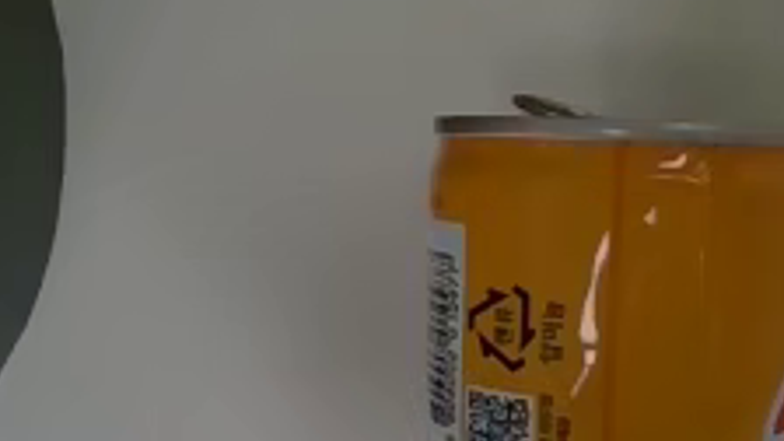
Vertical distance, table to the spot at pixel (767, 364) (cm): 4
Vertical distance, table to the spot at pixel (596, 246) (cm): 5
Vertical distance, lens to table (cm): 19
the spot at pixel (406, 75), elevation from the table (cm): 0
